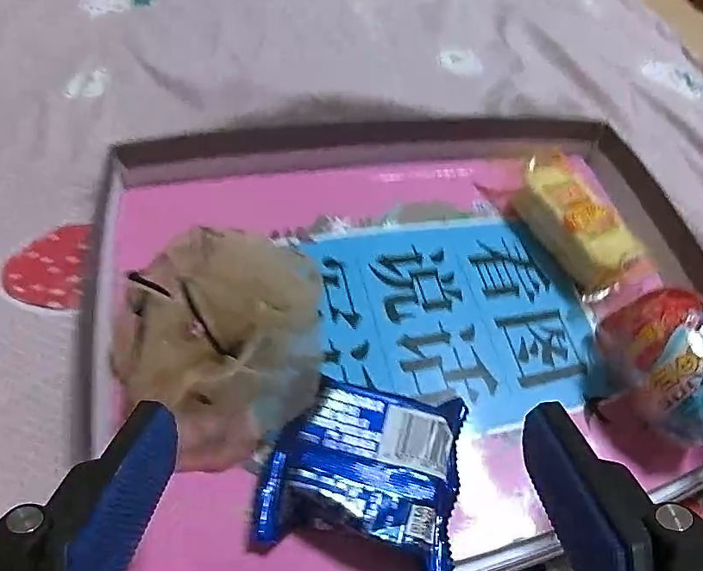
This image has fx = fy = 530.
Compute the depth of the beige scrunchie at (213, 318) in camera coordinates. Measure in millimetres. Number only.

187

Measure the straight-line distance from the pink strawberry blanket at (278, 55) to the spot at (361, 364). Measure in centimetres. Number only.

24.1

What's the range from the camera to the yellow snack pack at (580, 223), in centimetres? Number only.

25.4

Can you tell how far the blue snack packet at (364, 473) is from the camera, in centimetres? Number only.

17.3

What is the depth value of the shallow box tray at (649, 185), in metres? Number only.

0.287

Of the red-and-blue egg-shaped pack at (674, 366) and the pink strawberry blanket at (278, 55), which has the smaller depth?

red-and-blue egg-shaped pack

